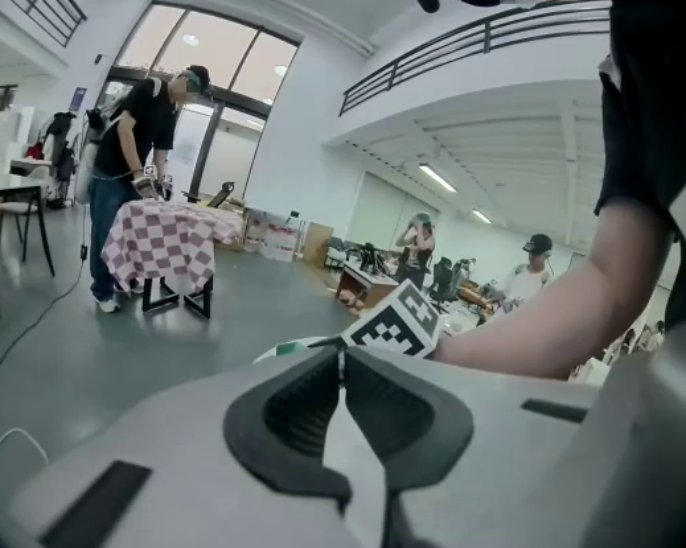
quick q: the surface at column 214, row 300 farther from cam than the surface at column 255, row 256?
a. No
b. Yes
a
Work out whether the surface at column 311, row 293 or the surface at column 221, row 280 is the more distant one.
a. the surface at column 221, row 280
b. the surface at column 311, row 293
b
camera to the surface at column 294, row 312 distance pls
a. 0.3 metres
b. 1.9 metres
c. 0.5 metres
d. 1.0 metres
b
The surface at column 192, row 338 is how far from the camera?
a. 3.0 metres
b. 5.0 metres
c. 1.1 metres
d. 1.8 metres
c
